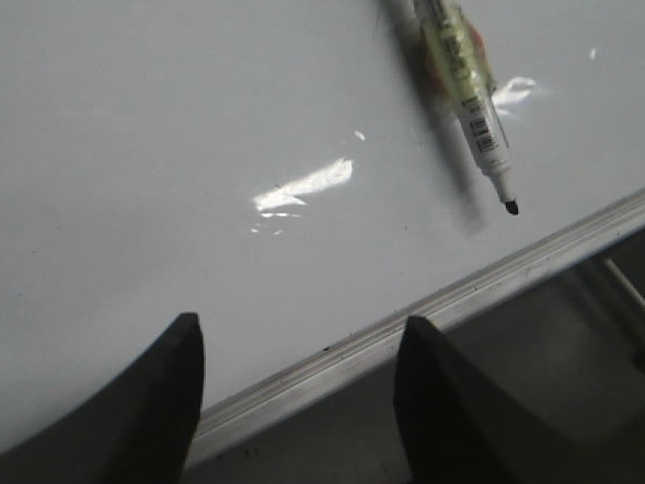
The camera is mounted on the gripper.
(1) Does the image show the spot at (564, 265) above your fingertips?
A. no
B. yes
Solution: B
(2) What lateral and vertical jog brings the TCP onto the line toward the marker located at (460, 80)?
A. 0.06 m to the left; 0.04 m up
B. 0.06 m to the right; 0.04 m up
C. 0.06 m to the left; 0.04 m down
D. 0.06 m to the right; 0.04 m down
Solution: B
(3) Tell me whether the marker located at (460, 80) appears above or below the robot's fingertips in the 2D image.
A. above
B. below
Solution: A
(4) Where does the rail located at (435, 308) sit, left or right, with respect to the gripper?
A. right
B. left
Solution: A
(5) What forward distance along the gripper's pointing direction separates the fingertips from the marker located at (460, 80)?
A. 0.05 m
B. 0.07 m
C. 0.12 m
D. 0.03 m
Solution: C
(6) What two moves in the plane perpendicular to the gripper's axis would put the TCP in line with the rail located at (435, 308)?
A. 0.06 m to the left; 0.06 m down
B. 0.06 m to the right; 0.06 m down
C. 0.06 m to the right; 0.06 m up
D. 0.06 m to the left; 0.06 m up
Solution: B
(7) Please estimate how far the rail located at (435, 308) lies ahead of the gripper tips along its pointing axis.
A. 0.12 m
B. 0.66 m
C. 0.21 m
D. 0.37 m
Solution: A
